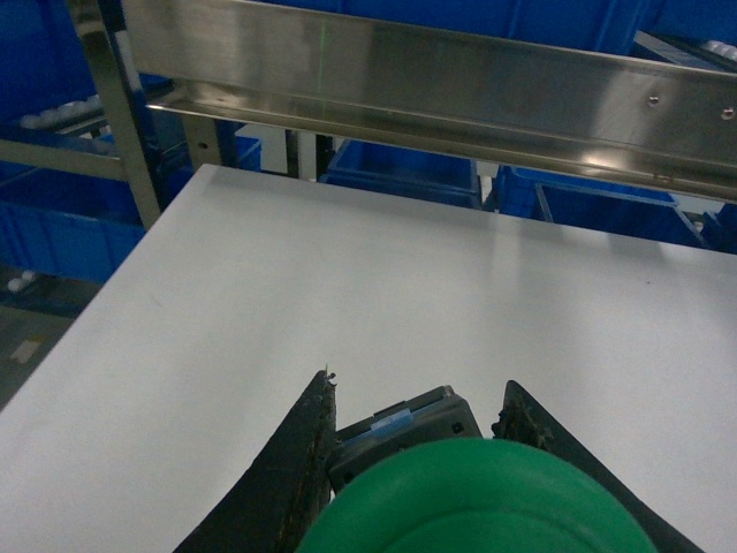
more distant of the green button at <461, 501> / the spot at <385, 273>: The spot at <385, 273>
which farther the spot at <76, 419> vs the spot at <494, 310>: The spot at <494, 310>
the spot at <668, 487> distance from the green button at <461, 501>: 320 mm
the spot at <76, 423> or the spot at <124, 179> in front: The spot at <76, 423>
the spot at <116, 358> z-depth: 344 mm
